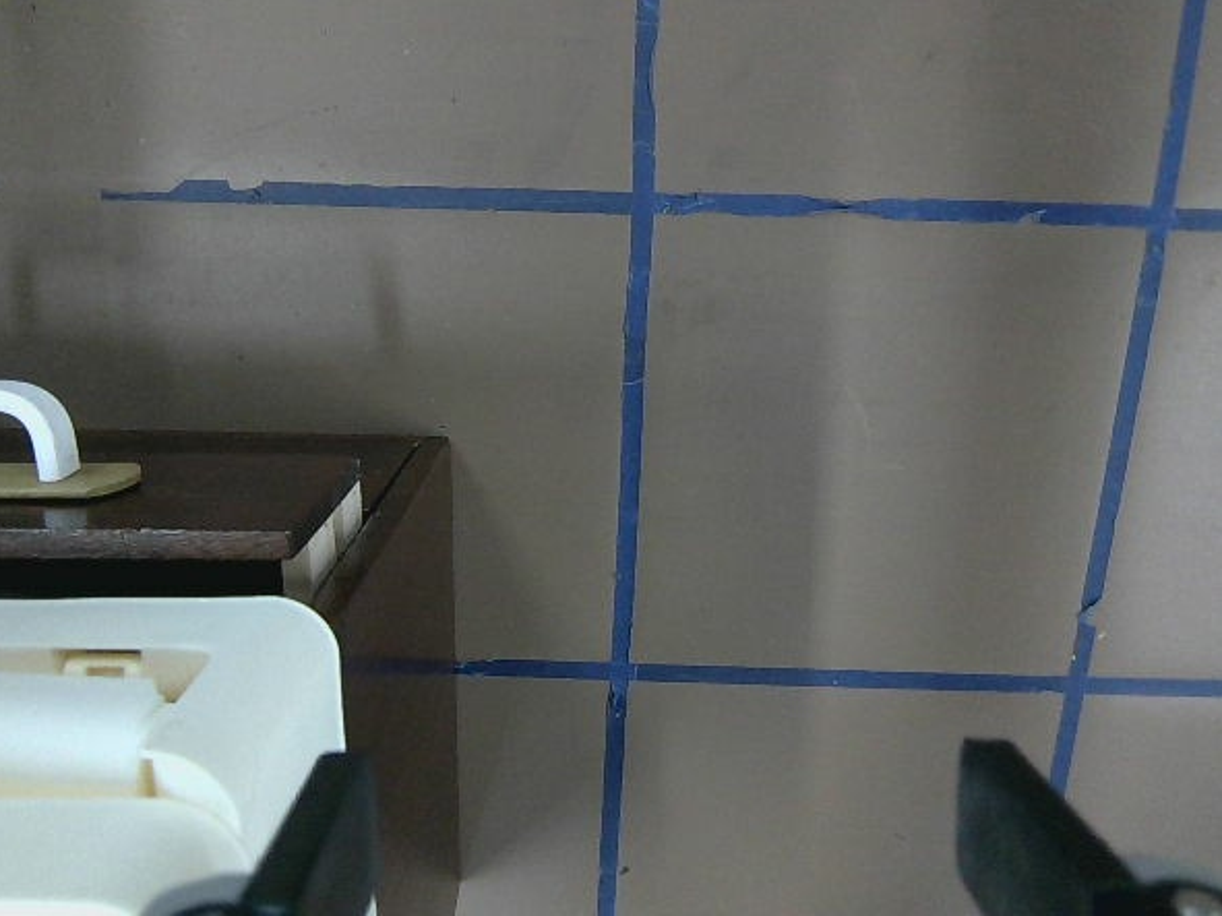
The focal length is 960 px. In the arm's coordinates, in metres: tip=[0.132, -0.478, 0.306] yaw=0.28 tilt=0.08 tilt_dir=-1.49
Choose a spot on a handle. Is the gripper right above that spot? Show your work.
Handle: pixel (19, 400)
Spot straight below the gripper: (623, 416)
Error right in the picture ≈ -0.216 m
Error up in the picture ≈ 0.034 m
Picture right, in the arm's axes = (cos(yaw), sin(yaw)) = (cos(0.28), sin(0.28)) = (0.961, 0.276)
Picture up, in the arm's axes = (-sin(yaw), cos(yaw)) = (-0.276, 0.961)
Move = error right × picture right + error up × picture up = -0.216 × (0.961, 0.276) + 0.034 × (-0.276, 0.961) = (-0.217, -0.027) m
Goal = tip + move = (0.132, -0.478) + (-0.217, -0.027) = (-0.085, -0.505) m
Length of the move = √((-0.217)² + (-0.027)²) = 0.219 m
Lined up (within 0.02 m)? 0.219 ≥ 0.02, so no
